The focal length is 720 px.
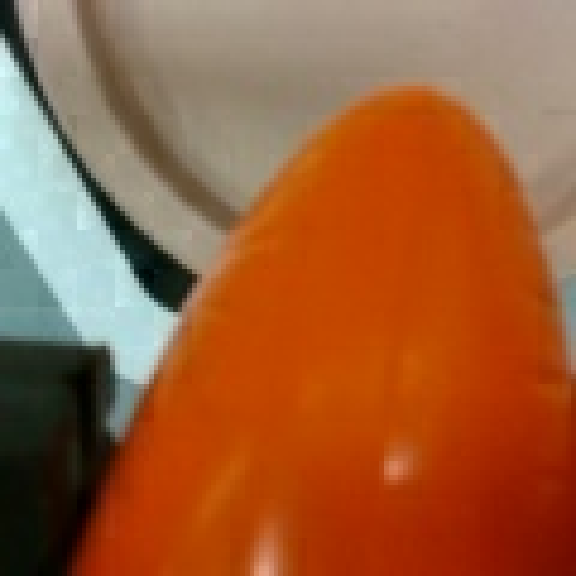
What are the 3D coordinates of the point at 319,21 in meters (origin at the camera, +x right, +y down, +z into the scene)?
(0.001, -0.054, 0.137)

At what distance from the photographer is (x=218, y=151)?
5.75 inches

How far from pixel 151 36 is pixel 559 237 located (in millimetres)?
87

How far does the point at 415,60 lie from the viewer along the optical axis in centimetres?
13.7

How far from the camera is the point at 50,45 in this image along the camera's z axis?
0.448ft

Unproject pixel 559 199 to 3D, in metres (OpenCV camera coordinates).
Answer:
(0.047, -0.021, 0.139)

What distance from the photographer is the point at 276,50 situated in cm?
14.0

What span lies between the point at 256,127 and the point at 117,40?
0.101 ft

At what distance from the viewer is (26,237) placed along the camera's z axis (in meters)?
0.168

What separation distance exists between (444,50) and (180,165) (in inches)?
2.20

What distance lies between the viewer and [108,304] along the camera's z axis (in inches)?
6.76

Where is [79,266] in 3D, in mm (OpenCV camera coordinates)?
(-54, -10, 169)

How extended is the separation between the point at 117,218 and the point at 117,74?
0.112 feet

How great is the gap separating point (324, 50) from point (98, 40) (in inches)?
1.67

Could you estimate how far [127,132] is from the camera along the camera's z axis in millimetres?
145

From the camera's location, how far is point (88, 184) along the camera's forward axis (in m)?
0.162

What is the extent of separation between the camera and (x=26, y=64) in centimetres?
15.0
